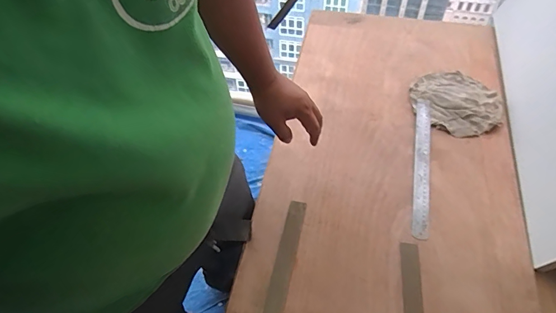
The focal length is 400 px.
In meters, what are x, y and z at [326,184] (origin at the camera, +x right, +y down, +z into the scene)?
(0.089, 0.051, 0.718)

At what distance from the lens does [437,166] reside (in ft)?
2.416

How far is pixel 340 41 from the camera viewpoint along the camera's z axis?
99.5cm

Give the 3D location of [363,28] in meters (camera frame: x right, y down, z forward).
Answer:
(0.218, -0.325, 1.007)

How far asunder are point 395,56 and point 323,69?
0.594 ft

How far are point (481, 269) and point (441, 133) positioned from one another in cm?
27.5

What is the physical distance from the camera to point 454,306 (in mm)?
586

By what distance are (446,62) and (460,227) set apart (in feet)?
1.405

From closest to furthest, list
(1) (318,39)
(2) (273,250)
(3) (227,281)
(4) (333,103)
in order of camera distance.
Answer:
(2) (273,250)
(4) (333,103)
(1) (318,39)
(3) (227,281)

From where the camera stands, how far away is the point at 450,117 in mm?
798

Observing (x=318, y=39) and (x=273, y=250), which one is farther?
(x=318, y=39)

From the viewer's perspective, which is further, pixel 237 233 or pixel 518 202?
pixel 518 202

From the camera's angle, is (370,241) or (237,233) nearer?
(237,233)

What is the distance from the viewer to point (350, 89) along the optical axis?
34.35 inches

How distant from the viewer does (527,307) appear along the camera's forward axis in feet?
1.911

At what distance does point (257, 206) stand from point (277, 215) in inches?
1.64

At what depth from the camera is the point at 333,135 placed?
2.617 ft

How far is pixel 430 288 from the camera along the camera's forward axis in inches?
23.67

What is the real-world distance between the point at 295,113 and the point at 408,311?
33.7cm

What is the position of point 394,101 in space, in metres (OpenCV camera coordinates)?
(0.249, -0.118, 0.851)

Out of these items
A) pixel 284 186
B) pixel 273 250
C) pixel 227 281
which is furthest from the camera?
pixel 227 281

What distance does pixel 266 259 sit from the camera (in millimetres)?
633

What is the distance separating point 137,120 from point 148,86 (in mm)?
25
